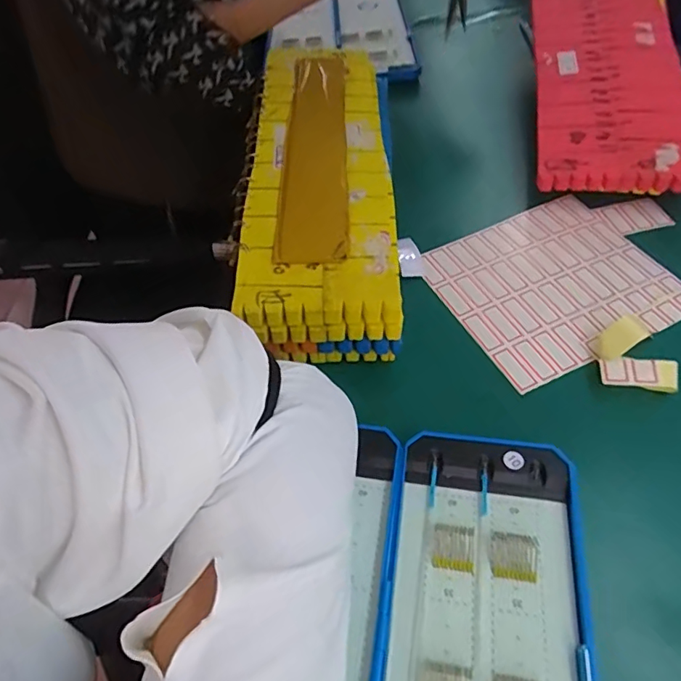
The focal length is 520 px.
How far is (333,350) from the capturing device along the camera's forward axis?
0.32m

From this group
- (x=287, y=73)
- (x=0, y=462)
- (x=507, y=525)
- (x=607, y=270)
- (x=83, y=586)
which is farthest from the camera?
(x=287, y=73)

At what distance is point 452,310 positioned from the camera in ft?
1.16

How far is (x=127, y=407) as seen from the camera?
0.587 feet

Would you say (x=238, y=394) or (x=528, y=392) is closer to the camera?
(x=238, y=394)

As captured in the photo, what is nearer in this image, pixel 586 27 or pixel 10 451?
pixel 10 451

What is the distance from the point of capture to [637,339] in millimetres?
304

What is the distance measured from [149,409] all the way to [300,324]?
131 mm

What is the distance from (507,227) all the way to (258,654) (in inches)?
13.14

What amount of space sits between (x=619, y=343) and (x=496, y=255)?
0.365 feet

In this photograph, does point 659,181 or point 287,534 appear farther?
point 659,181

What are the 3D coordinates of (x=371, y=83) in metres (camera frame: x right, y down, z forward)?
(0.028, -0.237, 0.476)

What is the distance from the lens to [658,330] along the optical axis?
332 millimetres

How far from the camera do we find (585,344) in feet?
1.08

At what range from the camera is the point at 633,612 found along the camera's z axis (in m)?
0.23

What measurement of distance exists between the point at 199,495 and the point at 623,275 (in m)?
0.32

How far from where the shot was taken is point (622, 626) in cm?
22.8

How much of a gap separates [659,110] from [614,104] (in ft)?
0.11

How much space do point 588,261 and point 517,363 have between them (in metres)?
0.11

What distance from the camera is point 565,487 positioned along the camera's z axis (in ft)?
0.87

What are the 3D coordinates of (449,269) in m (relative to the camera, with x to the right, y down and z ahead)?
(0.080, -0.052, 0.378)

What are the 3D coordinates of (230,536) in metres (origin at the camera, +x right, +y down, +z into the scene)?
(-0.042, 0.074, 0.196)

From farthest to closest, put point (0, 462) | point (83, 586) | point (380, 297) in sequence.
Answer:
point (380, 297)
point (83, 586)
point (0, 462)
